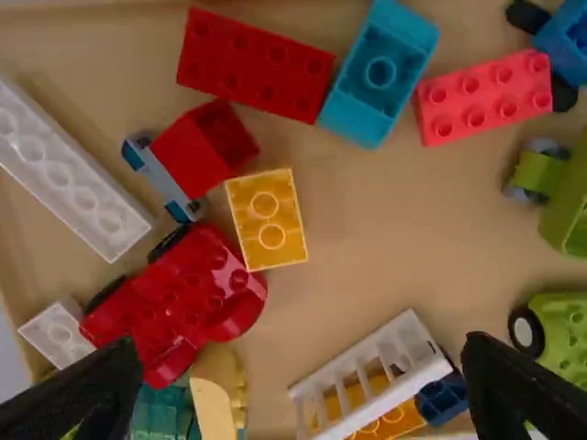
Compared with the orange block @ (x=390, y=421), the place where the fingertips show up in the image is higher.
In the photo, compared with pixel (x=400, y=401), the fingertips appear higher.
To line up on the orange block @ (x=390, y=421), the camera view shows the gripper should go down.
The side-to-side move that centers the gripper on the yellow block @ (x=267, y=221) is 17 mm left.
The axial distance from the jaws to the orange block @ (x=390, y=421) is 72 mm.
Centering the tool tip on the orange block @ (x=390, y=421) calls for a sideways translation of 54 mm right.
